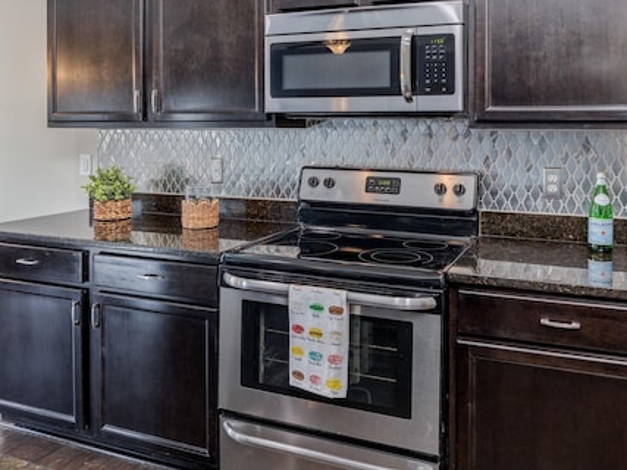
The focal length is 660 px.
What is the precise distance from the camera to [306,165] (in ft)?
9.55

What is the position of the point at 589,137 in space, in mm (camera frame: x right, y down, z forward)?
(1016, -360, 2395)

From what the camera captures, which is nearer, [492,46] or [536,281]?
[536,281]

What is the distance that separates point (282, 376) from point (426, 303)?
582 millimetres

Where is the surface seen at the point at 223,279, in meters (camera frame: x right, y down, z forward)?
(-0.30, 0.15, 2.29)

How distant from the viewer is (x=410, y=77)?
2.29 m

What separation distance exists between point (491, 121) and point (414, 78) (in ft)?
0.99

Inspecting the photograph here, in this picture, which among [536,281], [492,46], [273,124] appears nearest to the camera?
[536,281]

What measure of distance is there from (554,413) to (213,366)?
1170 mm

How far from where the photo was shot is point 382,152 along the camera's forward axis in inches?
108

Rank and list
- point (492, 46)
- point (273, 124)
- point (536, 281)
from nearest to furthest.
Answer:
1. point (536, 281)
2. point (492, 46)
3. point (273, 124)

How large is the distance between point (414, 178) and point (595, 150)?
0.68 meters

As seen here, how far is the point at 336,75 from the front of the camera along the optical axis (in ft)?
8.02

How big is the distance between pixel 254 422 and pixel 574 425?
105 cm

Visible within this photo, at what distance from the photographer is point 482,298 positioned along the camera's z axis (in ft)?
6.35

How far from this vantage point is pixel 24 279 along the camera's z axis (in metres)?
2.78

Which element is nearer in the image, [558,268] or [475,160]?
[558,268]

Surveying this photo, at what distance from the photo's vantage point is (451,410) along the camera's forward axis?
1999mm

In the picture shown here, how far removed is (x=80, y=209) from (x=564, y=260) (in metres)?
2.58

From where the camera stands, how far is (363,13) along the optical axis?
7.80ft

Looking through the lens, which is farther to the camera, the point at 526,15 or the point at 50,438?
the point at 50,438

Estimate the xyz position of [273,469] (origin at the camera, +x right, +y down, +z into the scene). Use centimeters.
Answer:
(-13, 80, 224)

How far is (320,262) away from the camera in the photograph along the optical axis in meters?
2.13
